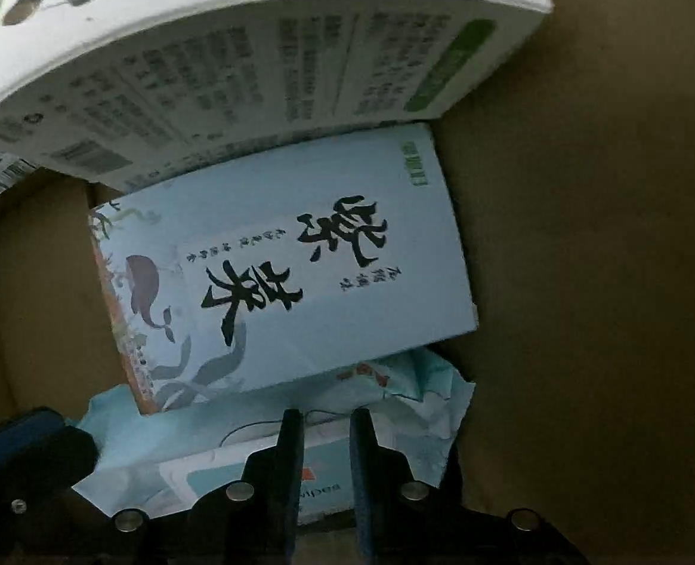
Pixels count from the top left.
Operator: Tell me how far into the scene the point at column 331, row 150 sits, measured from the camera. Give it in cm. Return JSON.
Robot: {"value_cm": 11.7}
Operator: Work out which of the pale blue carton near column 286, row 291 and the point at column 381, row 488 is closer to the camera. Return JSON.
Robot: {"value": "point at column 381, row 488"}
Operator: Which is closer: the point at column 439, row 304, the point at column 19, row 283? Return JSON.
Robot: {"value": "point at column 439, row 304"}
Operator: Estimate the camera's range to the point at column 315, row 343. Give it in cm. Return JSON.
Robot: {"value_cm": 11.8}
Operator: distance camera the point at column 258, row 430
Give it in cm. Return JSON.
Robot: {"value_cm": 12.5}
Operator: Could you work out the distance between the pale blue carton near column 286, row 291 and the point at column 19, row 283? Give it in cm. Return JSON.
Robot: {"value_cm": 18.5}
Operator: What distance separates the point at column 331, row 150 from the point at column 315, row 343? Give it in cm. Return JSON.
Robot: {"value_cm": 6.4}
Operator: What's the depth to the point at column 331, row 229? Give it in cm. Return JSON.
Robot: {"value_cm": 11.8}
